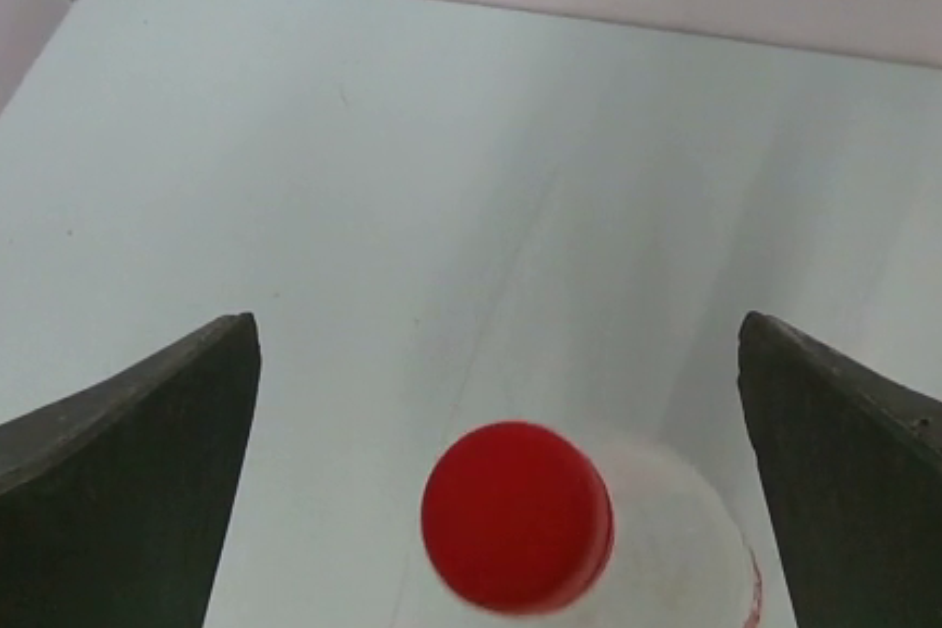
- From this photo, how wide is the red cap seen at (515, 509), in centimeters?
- 3.1 centimeters
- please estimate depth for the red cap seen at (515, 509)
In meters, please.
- 0.137 meters
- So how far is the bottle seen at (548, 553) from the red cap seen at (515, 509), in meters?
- 0.009 meters
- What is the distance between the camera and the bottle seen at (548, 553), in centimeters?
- 13.3 centimeters
